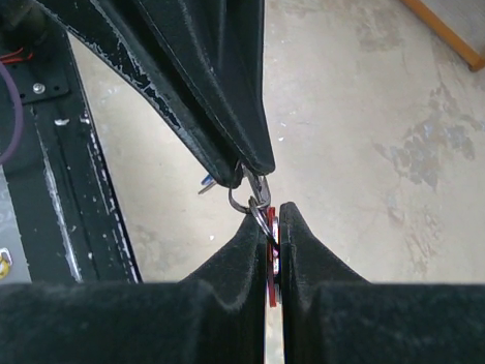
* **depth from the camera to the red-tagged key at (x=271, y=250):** 10.3 centimetres
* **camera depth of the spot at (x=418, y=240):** 57.6 centimetres
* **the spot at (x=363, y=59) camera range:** 61.0 centimetres
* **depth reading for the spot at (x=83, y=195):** 52.2 centimetres
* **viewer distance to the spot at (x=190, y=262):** 53.0 centimetres
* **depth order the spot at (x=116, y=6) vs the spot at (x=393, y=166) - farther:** The spot at (x=393, y=166)
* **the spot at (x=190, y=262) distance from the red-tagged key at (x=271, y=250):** 44.2 centimetres
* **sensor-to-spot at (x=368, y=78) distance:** 60.6 centimetres
